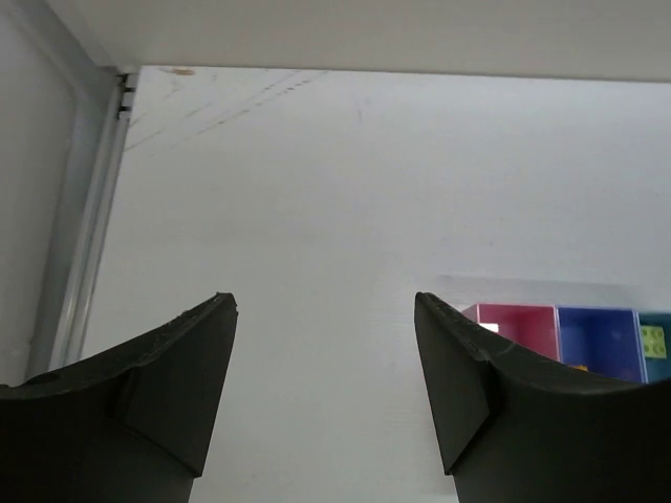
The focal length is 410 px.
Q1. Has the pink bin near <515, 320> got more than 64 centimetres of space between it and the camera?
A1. No.

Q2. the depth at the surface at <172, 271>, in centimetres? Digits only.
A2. 46.6

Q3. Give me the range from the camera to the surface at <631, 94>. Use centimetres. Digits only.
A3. 52.7

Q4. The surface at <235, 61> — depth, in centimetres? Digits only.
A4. 53.1

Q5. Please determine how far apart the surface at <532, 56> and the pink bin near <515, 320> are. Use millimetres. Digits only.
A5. 320

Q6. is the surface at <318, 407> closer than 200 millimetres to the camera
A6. No.

